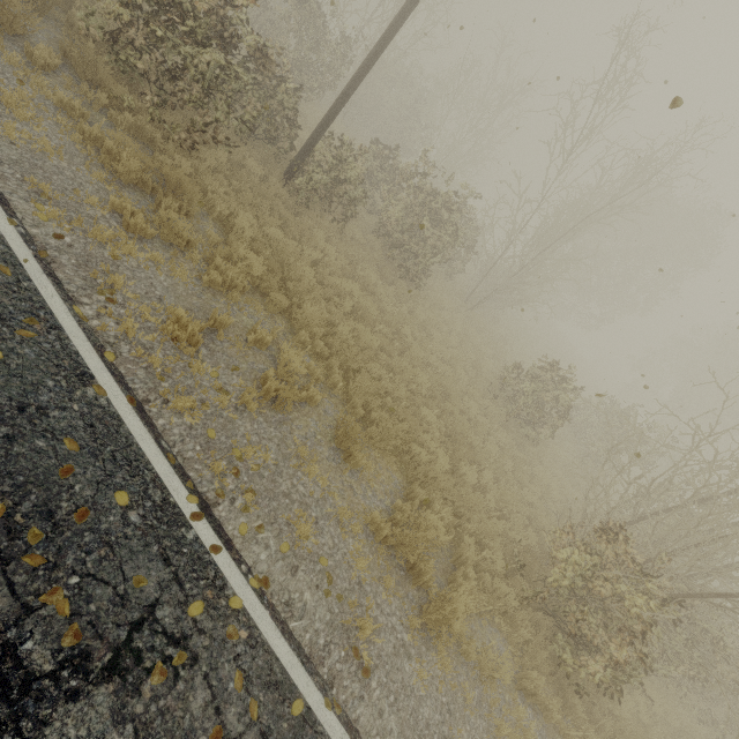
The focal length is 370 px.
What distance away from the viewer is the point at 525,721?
576 centimetres

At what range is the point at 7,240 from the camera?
4.24 m

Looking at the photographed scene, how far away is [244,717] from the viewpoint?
3.24 m

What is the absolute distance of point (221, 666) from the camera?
10.9ft

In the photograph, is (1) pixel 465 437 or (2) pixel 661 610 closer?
(2) pixel 661 610

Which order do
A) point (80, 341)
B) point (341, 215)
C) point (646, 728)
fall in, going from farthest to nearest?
point (341, 215)
point (646, 728)
point (80, 341)

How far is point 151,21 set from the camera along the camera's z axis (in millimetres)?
6957

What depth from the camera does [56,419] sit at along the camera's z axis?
11.6 ft

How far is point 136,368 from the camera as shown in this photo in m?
4.58

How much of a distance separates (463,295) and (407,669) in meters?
17.0

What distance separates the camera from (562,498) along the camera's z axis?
487 inches

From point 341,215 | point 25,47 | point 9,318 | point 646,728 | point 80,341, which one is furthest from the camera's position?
point 341,215

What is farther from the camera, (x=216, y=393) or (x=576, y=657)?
(x=576, y=657)

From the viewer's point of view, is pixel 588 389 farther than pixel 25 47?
Yes

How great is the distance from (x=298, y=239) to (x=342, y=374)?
4055 mm

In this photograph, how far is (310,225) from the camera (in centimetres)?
1085

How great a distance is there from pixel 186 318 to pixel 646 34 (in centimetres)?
1775

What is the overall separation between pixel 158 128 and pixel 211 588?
9101 millimetres

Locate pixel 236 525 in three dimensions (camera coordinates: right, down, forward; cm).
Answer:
(-156, 183, 432)

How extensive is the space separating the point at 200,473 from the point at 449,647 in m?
4.52

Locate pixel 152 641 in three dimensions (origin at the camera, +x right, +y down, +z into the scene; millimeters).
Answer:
(-1813, 2277, 3094)

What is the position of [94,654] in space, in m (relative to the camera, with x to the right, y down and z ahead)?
(-2.09, 2.16, 2.81)
